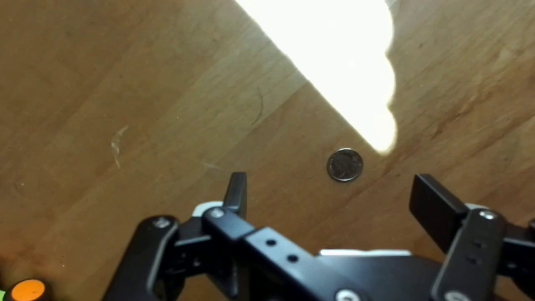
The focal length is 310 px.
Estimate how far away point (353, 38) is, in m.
0.183
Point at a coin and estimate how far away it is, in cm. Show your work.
Pixel: (344, 164)
Opposite edges: (327, 165), (363, 165)
Size in pixels = 363 − 327 = 36 px
Physical size ≈ 2.5 cm
Depth = focal length × physical size / size in pixels = 310 × 2.5 / 36 = 21.5 cm
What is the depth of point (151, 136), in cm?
20.9
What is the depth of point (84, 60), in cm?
19.4
